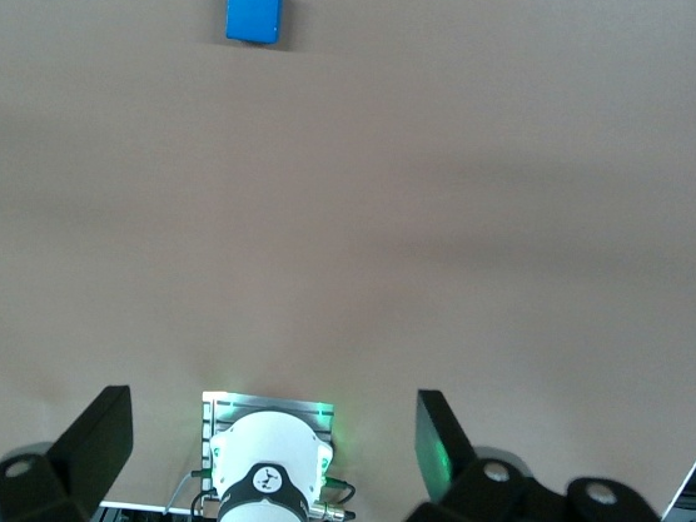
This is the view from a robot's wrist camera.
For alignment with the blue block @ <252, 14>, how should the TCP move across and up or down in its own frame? left: 4.4 cm, up: 22.7 cm
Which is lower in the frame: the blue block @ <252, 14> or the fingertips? the fingertips
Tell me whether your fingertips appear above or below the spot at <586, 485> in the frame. above
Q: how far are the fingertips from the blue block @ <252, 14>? 40.9 cm
